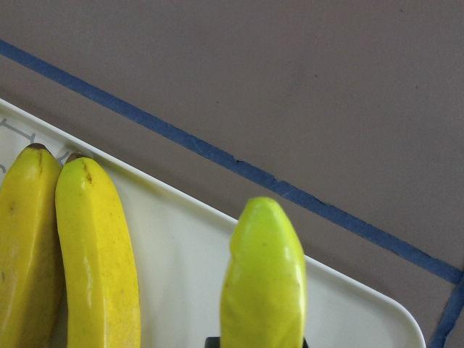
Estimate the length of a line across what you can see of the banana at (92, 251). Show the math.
Real size ≈ 3.3 cm
Opposite edges: (62, 254), (131, 248)
Size in the image = √((131 - 62)² + (254 - 248)²) = 69 px
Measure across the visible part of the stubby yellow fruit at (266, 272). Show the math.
Real size ≈ 3.0 cm
Opposite edges: (227, 272), (304, 272)
Size in the image = 304 - 227 = 77 px
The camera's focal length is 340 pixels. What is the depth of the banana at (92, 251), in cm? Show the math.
Distance = focal length × real size / size in the image = 340 × 3.3 / 69 = 16.3 cm
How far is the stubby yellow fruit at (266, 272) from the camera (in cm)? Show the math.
Distance = focal length × real size / size in the image = 340 × 3.0 / 77 = 13.2 cm
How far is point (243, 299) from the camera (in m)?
0.123
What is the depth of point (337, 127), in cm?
21.2
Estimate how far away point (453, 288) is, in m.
0.196
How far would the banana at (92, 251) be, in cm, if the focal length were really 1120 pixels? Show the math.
Distance = focal length × real size / size in the image = 1120 × 3.3 / 69 = 53.6 cm
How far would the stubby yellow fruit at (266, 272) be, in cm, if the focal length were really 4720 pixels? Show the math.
Distance = focal length × real size / size in the image = 4720 × 3.0 / 77 = 183.9 cm
